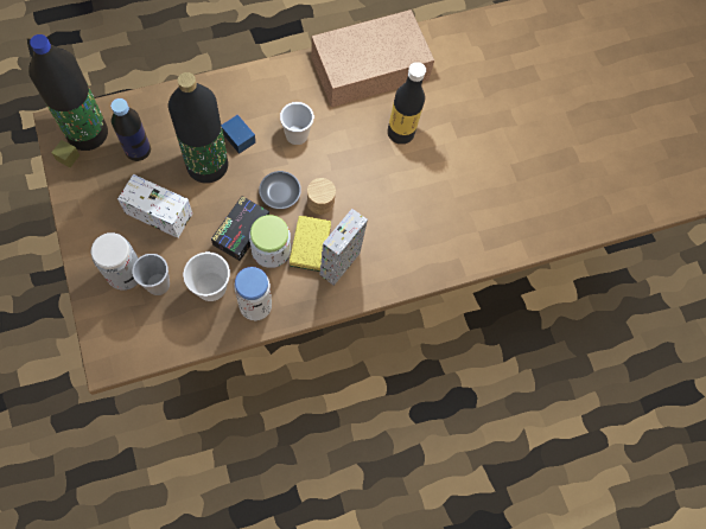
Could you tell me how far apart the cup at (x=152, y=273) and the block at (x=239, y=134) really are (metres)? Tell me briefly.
Just about 0.34 metres.
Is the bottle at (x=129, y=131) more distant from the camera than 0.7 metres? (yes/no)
yes
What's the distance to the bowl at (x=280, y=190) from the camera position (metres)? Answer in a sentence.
The bowl at (x=280, y=190) sits about 1.52 metres away.
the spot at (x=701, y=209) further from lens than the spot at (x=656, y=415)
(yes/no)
no
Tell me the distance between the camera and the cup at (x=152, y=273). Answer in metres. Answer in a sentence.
I'd say 1.43 metres.
